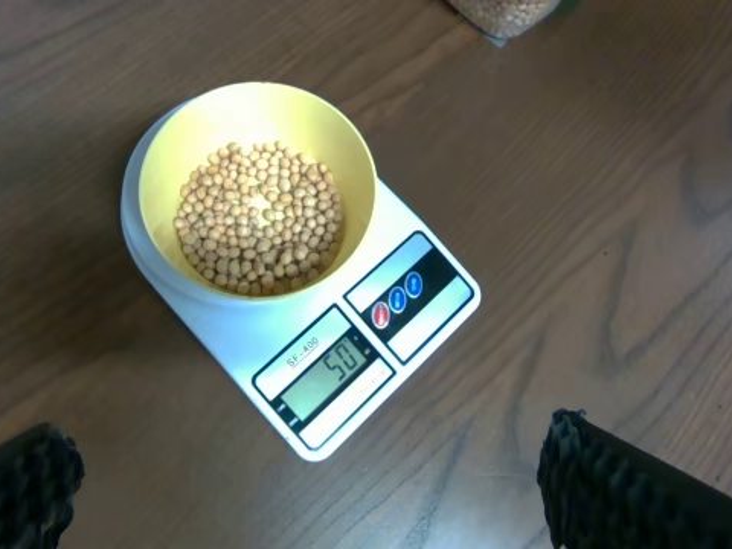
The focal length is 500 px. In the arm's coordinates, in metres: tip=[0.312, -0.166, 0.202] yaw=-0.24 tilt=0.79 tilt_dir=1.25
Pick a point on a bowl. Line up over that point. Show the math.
Bowl: at (162, 153)
Where the gripper would land: (281, 447)
Gap right in the picture ≈ -0.067 m
Gap up in the picture ≈ 0.145 m
Picture right, in the arm's axes = (cos(yaw), sin(yaw)) = (cos(-0.24), sin(-0.24)) = (0.971, -0.238)
Picture up, in the arm's axes = (-sin(yaw), cos(yaw)) = (0.238, 0.971)
Move = gap right * picture right + gap up * picture up = -0.067 * (0.971, -0.238) + 0.145 * (0.238, 0.971) = (-0.031, 0.157) m
New position = tip + move = (0.312, -0.166) + (-0.031, 0.157) = (0.281, -0.009) m
Distance to move = sqrt((-0.031)^2 + 0.157^2) = 0.160 m
Lined up before moving (within 0.02 m)? 0.160 >= 0.02, so no
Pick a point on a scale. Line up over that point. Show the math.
Scale: at (430, 311)
Where the gripper would land: (281, 447)
Gap right in the picture ≈ 0.090 m
Gap up in the picture ≈ 0.081 m
Picture right, in the arm's axes = (cos(yaw), sin(yaw)) = (cos(-0.24), sin(-0.24)) = (0.971, -0.238)
Picture up, in the arm's axes = (-sin(yaw), cos(yaw)) = (0.238, 0.971)
Move = gap right * picture right + gap up * picture up = 0.090 * (0.971, -0.238) + 0.081 * (0.238, 0.971) = (0.107, 0.057) m
New position = tip + move = (0.312, -0.166) + (0.107, 0.057) = (0.419, -0.109) m
Distance to move = sqrt(0.107^2 + 0.057^2) = 0.121 m
Lined up before moving (within 0.02 m)? 0.121 >= 0.02, so no
